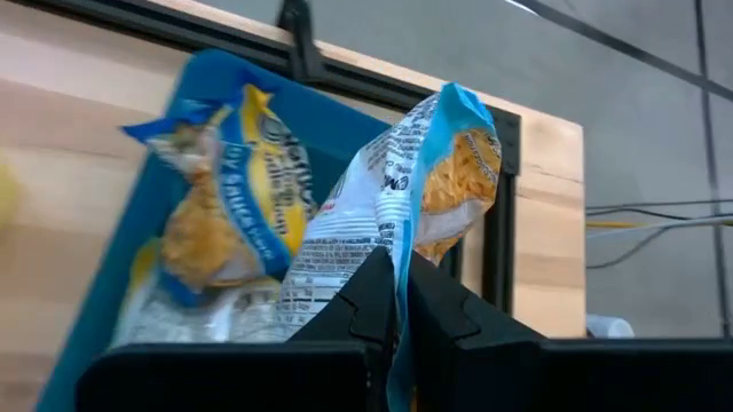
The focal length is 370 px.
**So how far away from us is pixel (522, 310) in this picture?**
Roughly 0.345 m

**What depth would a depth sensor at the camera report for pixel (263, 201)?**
Roughly 0.229 m

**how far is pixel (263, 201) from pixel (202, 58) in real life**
Roughly 0.091 m

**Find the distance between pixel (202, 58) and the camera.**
Roughly 0.219 m

